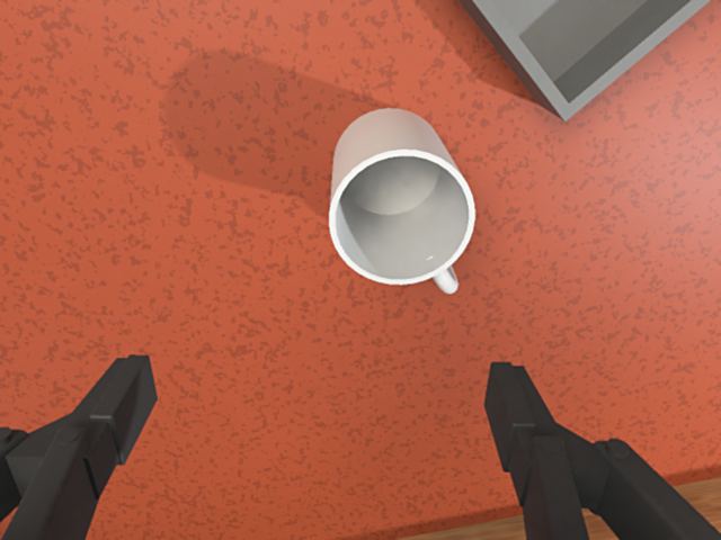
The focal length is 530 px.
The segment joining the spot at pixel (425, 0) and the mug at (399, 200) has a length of 12.9cm.
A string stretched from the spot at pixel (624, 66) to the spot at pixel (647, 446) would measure 37.7cm.
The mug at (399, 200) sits 38.4cm from the camera.
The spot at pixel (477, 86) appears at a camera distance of 35.1cm.
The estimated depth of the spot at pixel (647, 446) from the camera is 51.3cm.
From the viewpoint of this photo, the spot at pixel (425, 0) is 32.7cm away.
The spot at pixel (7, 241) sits 39.6cm from the camera.
